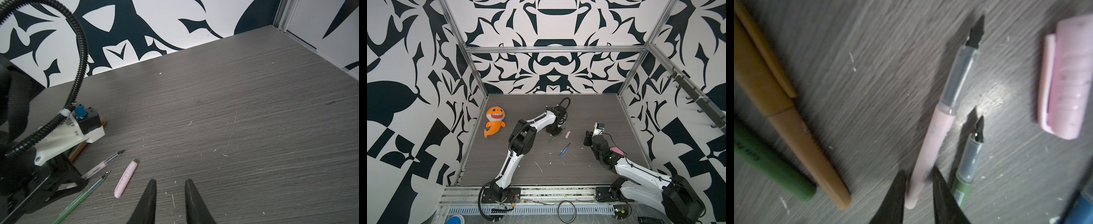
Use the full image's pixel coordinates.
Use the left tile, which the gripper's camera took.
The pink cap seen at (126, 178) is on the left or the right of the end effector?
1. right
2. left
2
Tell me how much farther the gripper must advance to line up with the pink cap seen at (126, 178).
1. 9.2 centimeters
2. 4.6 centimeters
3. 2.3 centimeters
1
